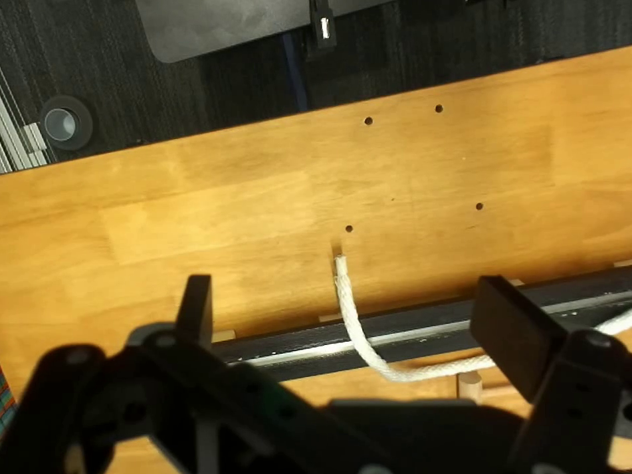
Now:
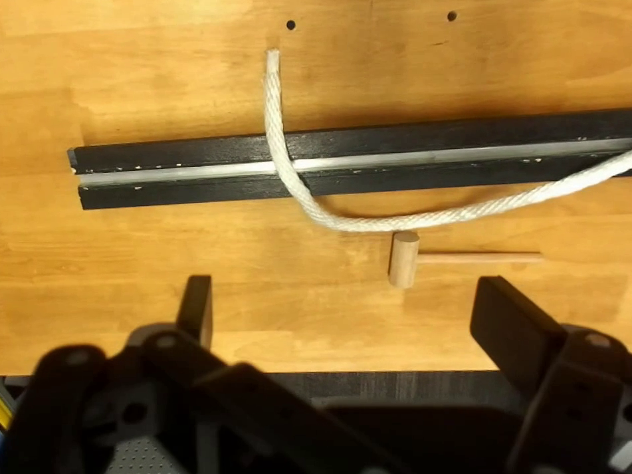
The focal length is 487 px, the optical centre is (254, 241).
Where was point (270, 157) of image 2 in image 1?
[348, 337]
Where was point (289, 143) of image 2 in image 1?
[363, 325]
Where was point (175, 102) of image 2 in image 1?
[259, 295]
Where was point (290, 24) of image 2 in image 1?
[348, 228]
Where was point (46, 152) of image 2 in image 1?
hidden
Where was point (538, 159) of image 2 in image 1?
[574, 312]
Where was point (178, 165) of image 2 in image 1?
[273, 353]
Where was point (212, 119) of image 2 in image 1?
[292, 304]
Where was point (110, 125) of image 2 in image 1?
hidden
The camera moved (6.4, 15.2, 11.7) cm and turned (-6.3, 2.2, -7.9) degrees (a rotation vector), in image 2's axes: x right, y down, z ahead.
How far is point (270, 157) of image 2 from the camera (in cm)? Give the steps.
In image 1: (348, 337)
Lens distortion: small
Corrected for the turn = (348, 337) rotated by (6.3, -2.2, 7.9) degrees = (317, 292)
Shift in y = 292 − 157 = 135 px
Pixels from centre = 292 − 241 = 51 px
Depth = (focal length × move down − pixels from centre × move ahead) ÷ shift = (487 × 15.2 − 51 × 11.7) ÷ 135 = (7402.4 − 596.7) ÷ 135 = 6805.7 ÷ 135 = 50.4 cm
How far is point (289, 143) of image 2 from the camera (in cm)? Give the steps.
In image 1: (363, 325)
Lens distortion: small
Corrected for the turn = (363, 325) rotated by (6.3, -2.2, 7.9) degrees = (334, 283)
Shift in y = 283 − 143 = 140 px
Pixels from centre = 283 − 241 = 42 px
Depth = (focal length × move down − pixels from centre × move ahead) ÷ shift = (487 × 15.2 − 42 × 11.7) ÷ 140 = (7402.4 − 491.4) ÷ 140 = 6911 ÷ 140 = 49.4 cm
